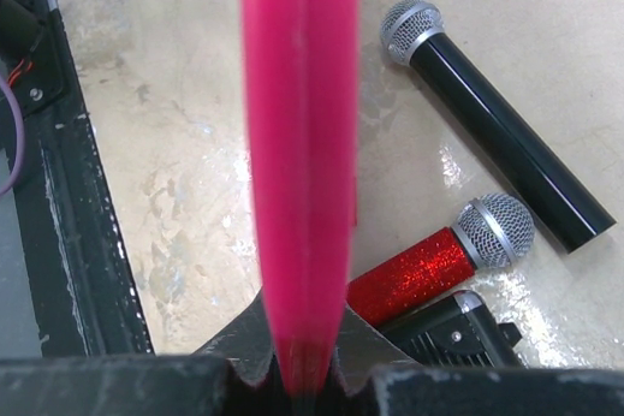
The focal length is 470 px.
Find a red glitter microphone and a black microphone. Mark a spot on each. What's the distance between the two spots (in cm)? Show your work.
Red glitter microphone: at (489, 235), depth ≈ 30.1 cm
Black microphone: at (415, 40), depth ≈ 35.9 cm
Offset across the image ≈ 15.1 cm
Depth offset = 35.9 - 30.1 = 5.8 cm
Straight-line distance = √(offset across the image² + depth offset²) = √(15.1² + 5.8²) = 16.2 cm
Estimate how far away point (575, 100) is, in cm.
34.9
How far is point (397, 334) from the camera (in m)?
0.301
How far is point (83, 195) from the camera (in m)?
0.481
